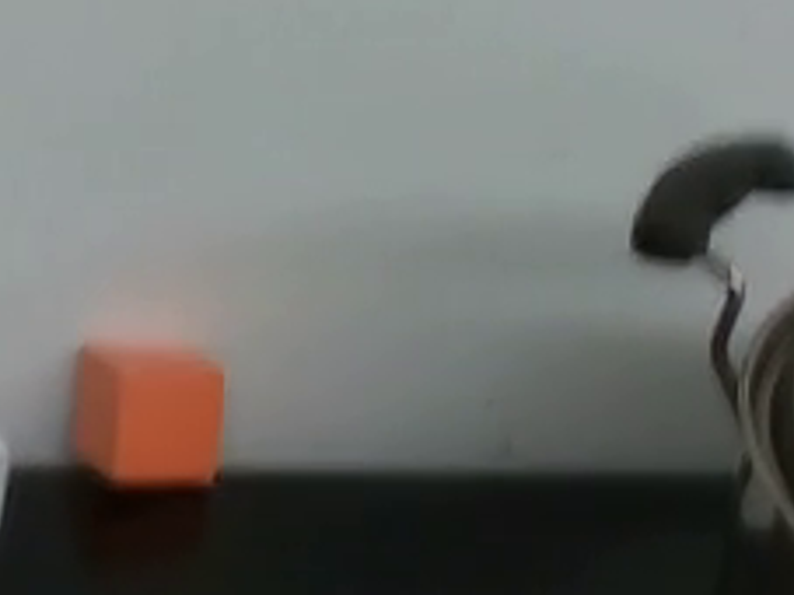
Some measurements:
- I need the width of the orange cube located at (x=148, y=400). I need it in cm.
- 4.8 centimetres
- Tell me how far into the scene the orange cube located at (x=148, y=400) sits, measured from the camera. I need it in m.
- 0.677 metres
